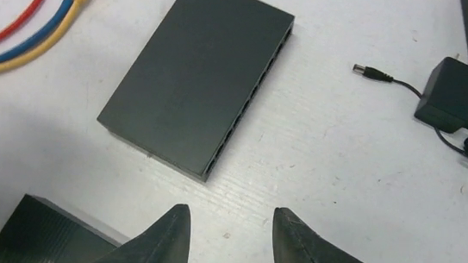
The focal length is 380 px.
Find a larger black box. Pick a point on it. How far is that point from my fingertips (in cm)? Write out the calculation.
Where the fingertips would meet: at (230, 213), depth ≈ 14.9 cm
Larger black box: at (177, 103), depth ≈ 30.1 cm
Forward = object depth − fingertip depth = 30.1 − 14.9 = 15.2 cm
Right of the fingertips ≈ -4.5 cm
Down from the fingertips ≈ -7.0 cm
Total distance = √(forward² + right² + down²) = √(15.2² + (-4.5)² + (-7.0)²) = 17.3 cm
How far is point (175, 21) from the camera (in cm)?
32.0
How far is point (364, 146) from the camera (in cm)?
31.1
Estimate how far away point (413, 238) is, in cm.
29.1
